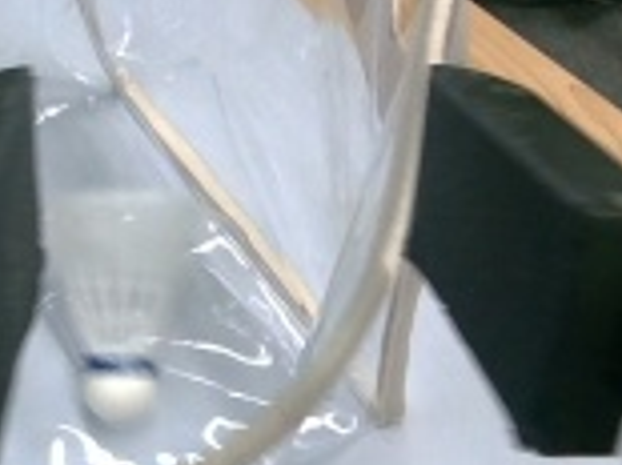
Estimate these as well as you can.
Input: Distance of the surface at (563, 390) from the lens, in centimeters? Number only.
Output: 8.9
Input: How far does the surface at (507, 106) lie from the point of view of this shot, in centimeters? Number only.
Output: 10.1
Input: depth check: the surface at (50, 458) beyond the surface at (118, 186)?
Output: No.
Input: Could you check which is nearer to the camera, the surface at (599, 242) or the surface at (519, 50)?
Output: surface at (599, 242)
